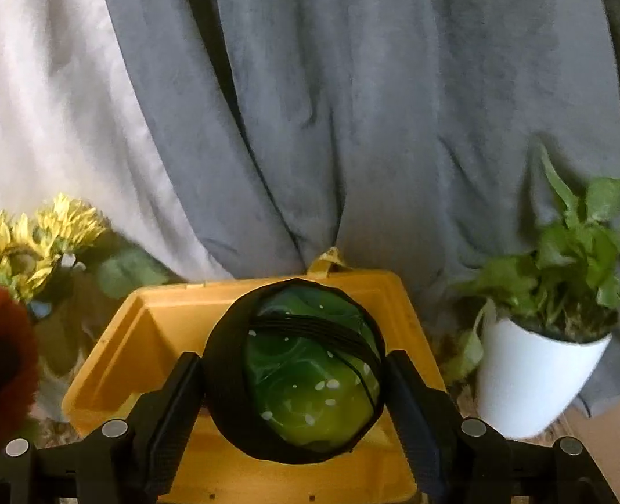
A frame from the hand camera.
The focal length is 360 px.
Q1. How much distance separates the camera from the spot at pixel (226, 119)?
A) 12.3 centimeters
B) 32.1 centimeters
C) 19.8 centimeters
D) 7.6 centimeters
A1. B

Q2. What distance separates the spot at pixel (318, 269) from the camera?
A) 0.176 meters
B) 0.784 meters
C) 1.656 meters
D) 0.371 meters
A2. D

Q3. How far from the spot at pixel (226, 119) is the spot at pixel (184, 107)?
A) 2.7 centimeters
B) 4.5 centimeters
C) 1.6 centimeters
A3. B

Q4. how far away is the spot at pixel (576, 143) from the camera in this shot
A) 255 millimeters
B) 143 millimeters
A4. A

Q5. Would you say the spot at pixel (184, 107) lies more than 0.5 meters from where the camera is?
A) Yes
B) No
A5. B

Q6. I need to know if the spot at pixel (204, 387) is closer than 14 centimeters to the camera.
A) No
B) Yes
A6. B

